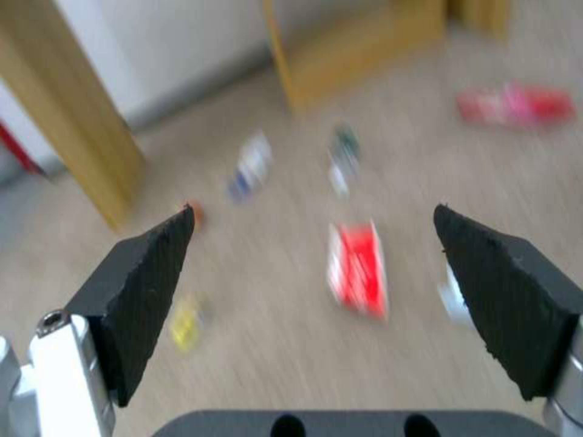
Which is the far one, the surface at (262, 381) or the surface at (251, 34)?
surface at (251, 34)
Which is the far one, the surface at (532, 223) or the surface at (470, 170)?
surface at (470, 170)
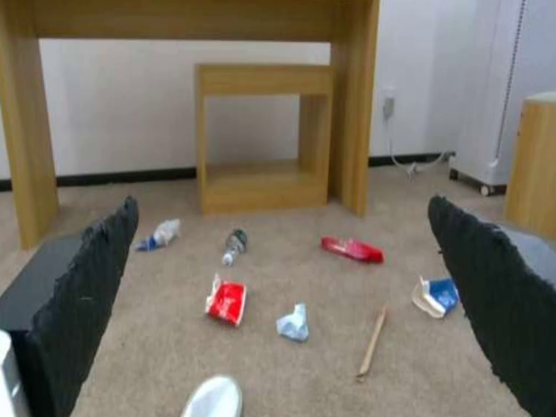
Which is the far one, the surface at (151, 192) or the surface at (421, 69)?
surface at (421, 69)
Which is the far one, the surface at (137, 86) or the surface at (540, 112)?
surface at (137, 86)
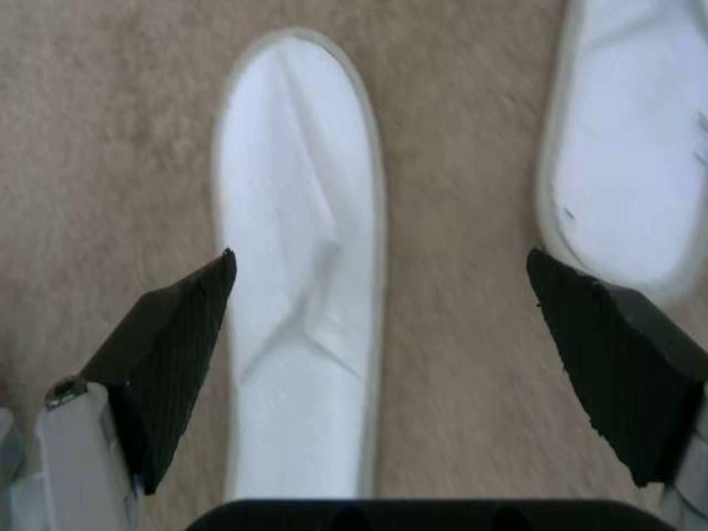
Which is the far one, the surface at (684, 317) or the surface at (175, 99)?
surface at (175, 99)
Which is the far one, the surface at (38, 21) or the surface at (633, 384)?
surface at (38, 21)
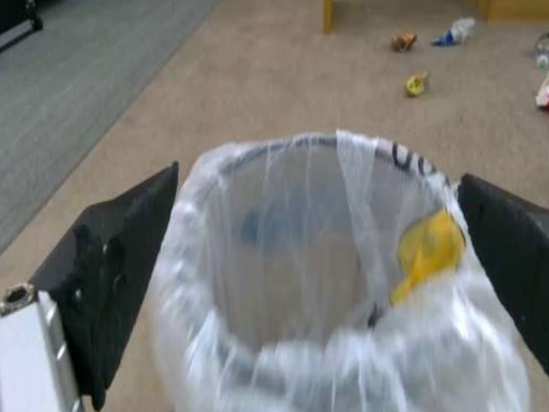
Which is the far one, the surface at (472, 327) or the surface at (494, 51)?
surface at (494, 51)
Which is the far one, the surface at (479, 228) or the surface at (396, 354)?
surface at (396, 354)
